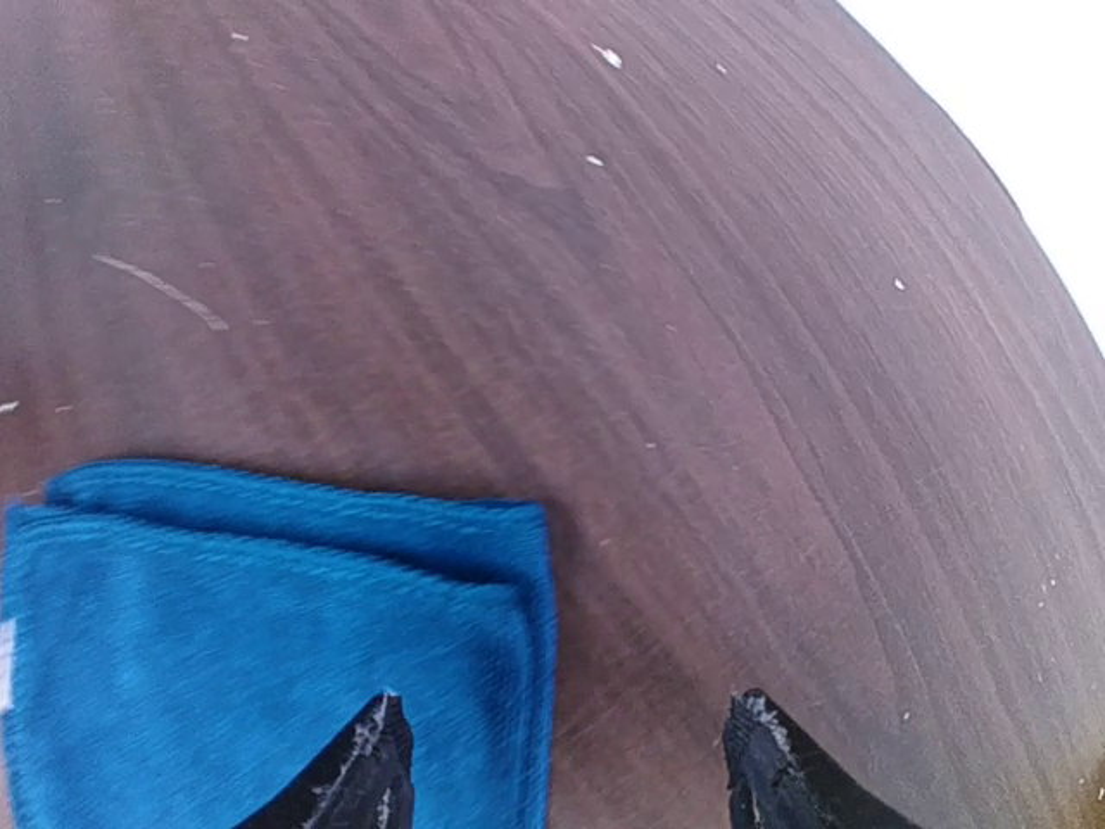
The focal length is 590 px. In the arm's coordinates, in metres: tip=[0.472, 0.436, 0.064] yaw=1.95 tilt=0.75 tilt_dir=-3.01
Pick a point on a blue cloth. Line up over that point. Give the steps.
Blue cloth: at (209, 613)
Where the gripper would land: (535, 691)
Error right in the image ≈ -0.077 m
Error up in the image ≈ 0.015 m
Image right, in the arm's axes = (cos(yaw), sin(yaw)) = (cos(1.95), sin(1.95)) = (-0.370, 0.929)
Image up, in the arm's axes = (-sin(yaw), cos(yaw)) = (-0.929, -0.370)
Move = error right × image right + error up × image up = -0.077 × (-0.370, 0.929) + 0.015 × (-0.929, -0.370) = (0.015, -0.077) m
Target = tip + move = (0.472, 0.436) + (0.015, -0.077) = (0.487, 0.359) m
Distance to move = √(0.015² + (-0.077)²) = 0.078 m
Lined up before moving (within 0.02 m)? 0.078 ≥ 0.02, so no
